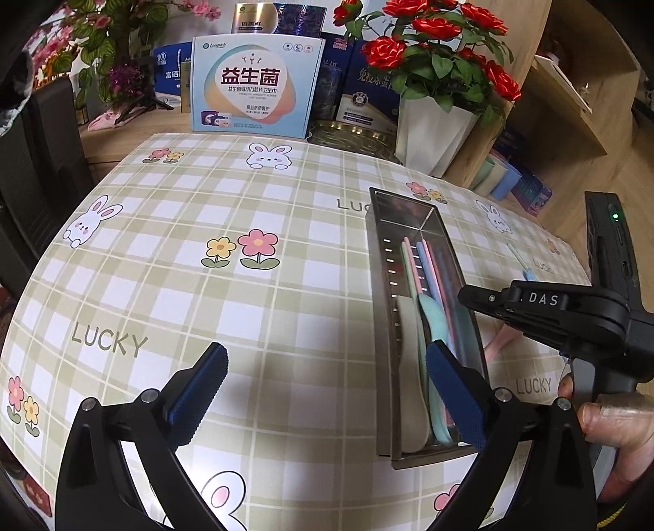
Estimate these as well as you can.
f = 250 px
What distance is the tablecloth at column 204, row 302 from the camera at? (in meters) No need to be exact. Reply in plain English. The camera is separated from the tablecloth at column 204, row 302 by 0.20 m.
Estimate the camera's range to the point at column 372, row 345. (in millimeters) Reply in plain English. Looking through the camera, the point at column 372, row 345 is about 209 mm away.
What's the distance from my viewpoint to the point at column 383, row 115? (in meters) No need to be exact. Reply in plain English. In this image, the depth of the point at column 383, row 115 is roughly 0.60 m.
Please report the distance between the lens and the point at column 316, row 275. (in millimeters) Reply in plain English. The point at column 316, row 275 has a depth from the camera of 243 mm.
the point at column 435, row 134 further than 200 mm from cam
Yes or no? yes
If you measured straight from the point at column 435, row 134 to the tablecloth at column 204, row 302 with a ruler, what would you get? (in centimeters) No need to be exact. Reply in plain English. The segment joining the point at column 435, row 134 and the tablecloth at column 204, row 302 has a length of 47 cm.
